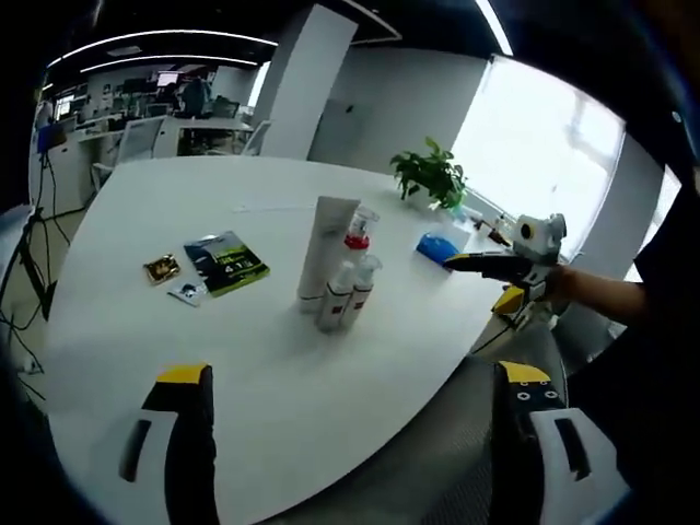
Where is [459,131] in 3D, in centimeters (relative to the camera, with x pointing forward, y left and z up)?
(213.2, -120.2, 148.5)

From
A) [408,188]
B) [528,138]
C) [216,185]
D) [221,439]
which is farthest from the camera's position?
[528,138]

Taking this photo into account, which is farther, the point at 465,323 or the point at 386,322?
the point at 465,323

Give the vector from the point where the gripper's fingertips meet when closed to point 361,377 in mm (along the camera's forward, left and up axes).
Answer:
(163, -12, -107)

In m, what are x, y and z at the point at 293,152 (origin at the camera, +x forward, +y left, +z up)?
(2.833, 0.830, 1.496)

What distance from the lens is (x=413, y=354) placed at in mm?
350

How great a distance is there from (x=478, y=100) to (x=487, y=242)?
2.00 meters

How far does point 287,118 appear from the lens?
2436mm

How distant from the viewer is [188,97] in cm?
222.3

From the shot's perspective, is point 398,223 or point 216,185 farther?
point 398,223

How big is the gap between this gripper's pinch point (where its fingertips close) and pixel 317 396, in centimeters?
17.0

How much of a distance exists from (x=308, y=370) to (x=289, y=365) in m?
0.03

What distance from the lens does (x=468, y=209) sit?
5.148ft

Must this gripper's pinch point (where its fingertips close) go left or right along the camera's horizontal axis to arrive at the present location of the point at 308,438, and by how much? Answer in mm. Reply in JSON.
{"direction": "left", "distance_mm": 47}

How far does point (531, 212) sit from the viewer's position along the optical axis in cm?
182.8

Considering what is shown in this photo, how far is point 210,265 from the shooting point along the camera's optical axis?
0.34 meters

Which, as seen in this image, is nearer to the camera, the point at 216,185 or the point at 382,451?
the point at 382,451

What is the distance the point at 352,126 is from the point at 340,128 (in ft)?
0.86

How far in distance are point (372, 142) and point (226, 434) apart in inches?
132.57

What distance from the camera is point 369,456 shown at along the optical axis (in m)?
0.20

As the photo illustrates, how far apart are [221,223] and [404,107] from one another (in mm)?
2974

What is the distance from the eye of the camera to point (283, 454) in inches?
6.71

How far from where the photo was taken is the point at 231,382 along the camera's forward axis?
21.6 centimetres

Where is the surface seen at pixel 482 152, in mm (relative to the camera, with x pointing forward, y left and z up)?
(2057, -1417, 1208)

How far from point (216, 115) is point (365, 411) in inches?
159.17

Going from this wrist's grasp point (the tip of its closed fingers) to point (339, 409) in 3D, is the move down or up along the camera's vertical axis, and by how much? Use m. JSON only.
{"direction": "down", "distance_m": 0.128}

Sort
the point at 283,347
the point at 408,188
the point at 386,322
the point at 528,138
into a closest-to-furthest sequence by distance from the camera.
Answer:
the point at 283,347, the point at 386,322, the point at 408,188, the point at 528,138
